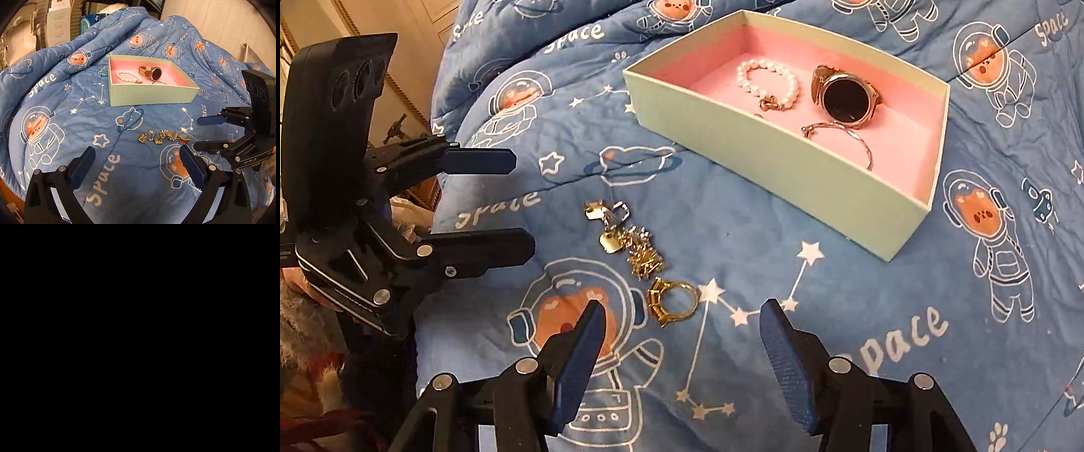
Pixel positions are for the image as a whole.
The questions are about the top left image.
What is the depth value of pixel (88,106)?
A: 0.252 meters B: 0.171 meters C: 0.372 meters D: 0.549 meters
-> B: 0.171 meters
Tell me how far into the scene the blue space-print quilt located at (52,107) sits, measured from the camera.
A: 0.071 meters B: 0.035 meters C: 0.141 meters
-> C: 0.141 meters
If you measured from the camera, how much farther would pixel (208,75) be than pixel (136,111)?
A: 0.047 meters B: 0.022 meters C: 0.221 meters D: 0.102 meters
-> C: 0.221 meters
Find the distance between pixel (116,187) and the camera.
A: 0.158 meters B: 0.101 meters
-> B: 0.101 meters
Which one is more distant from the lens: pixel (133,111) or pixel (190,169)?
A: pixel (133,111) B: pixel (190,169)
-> A: pixel (133,111)
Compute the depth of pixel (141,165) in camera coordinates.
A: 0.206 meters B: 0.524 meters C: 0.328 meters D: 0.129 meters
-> D: 0.129 meters
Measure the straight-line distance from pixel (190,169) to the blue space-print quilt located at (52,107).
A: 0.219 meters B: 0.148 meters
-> A: 0.219 meters
